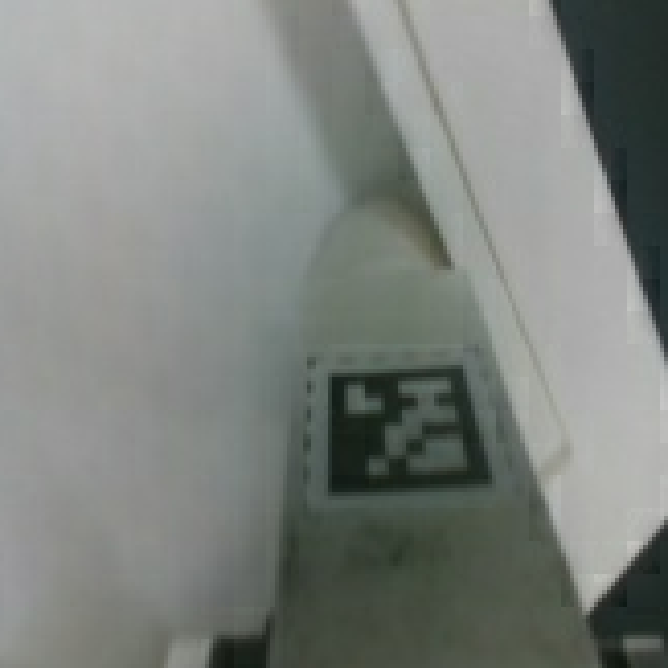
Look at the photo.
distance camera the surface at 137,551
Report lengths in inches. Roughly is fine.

about 6 inches

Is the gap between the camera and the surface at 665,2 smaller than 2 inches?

no

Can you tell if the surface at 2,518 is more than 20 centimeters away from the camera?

no

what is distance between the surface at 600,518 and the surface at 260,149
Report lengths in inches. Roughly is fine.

about 3 inches

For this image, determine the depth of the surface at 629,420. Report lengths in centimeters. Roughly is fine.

about 12 centimeters

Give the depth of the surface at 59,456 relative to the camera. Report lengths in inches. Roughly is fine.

about 6 inches

